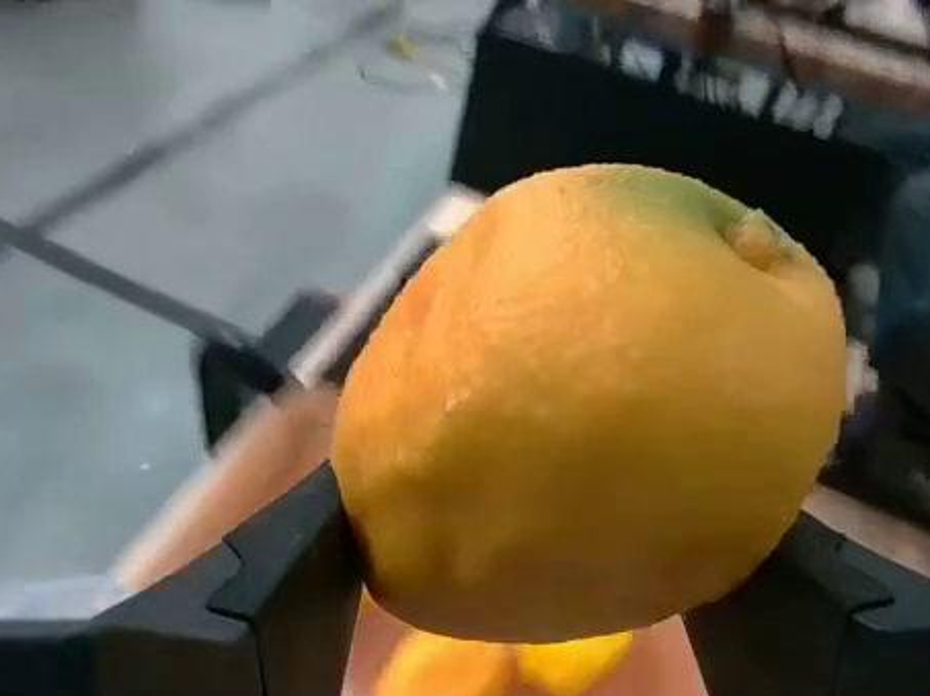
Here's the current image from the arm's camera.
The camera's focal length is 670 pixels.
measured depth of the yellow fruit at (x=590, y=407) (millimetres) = 65
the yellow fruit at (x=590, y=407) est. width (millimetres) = 51
